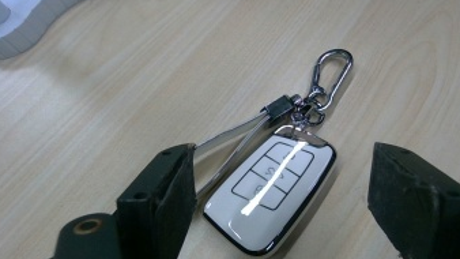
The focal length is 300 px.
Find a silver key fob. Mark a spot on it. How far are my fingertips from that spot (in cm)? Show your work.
Where the fingertips would meet: at (285, 161), depth ~ 11.4 cm
Silver key fob: at (255, 209), depth ~ 13.3 cm
Ahead = object depth - fingertip depth = 13.3 - 11.4 = 1.9 cm
Right of the fingertips ~ -1.2 cm
Down from the fingertips ~ 2.3 cm
Distance = sqrt(ahead**2 + right**2 + down**2) = sqrt(1.9**2 + (-1.2)**2 + 2.3**2) = 3.2 cm
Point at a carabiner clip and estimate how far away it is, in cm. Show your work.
Pixel: (340, 53)
Opposite edges: (314, 70), (339, 84)
Span in the image = sqrt((339 - 314)**2 + (84 - 70)**2) = 29 px
True span ~ 1.7 cm
Distance = focal length * true span / span in the image = 300 * 1.7 / 29 = 17.6 cm
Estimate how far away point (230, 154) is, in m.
0.16
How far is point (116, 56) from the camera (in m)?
0.20
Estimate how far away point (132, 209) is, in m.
0.07
